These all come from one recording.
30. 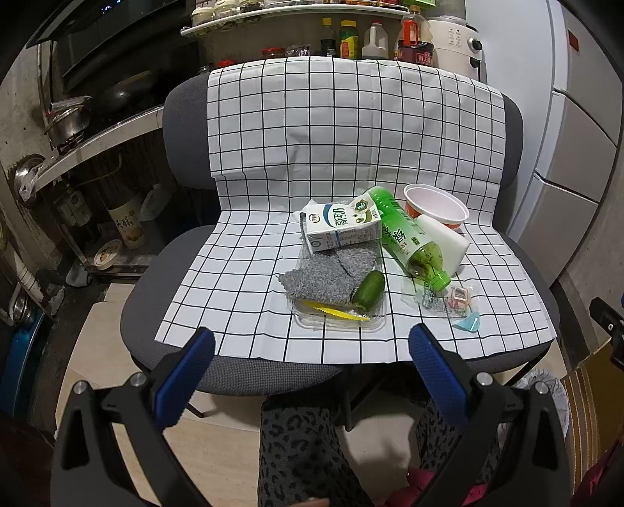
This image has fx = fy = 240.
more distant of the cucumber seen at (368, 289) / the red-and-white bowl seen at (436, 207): the red-and-white bowl
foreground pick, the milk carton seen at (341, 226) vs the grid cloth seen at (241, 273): the milk carton
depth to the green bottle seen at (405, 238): 35.4 centimetres
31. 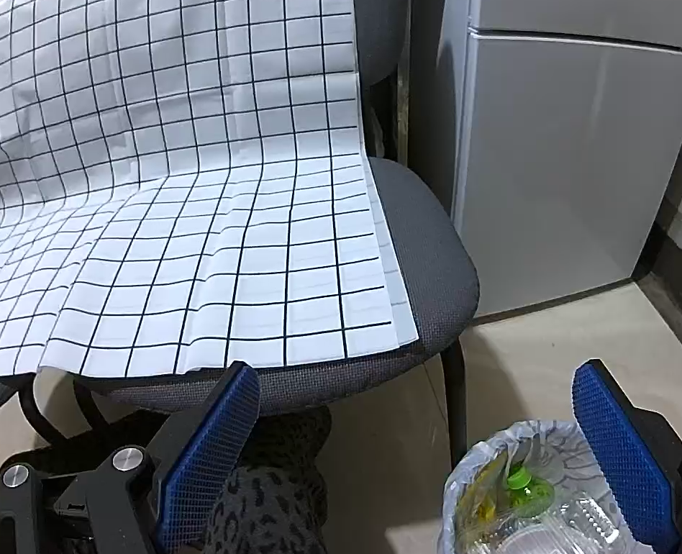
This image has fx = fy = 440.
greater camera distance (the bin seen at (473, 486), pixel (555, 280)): pixel (555, 280)
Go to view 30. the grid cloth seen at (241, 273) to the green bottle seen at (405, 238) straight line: 27.9 centimetres
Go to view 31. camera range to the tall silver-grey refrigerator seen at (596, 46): 51.8 centimetres
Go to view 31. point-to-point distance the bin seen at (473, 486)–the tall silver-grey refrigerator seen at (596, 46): 63.3 centimetres
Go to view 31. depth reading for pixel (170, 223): 49.7 centimetres
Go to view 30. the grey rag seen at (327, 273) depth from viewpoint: 33.1 centimetres
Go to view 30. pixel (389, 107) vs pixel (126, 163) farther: pixel (126, 163)
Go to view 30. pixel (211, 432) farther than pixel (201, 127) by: 16.4 centimetres
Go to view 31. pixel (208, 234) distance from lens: 47.4 centimetres
